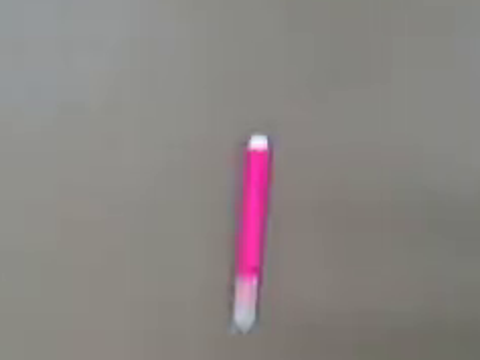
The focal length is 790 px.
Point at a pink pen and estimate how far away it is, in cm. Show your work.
Position in the image: (256, 183)
Endpoints: (242, 333), (260, 133)
Apparent span = sqrt((260 - 242)^2 + (333 - 133)^2) = 201 px
Actual span ≈ 14.2 cm
Depth = focal length * actual span / apparent span = 790 * 14.2 / 201 = 55.8 cm
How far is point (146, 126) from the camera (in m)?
0.549
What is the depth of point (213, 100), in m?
0.543
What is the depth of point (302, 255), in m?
0.562
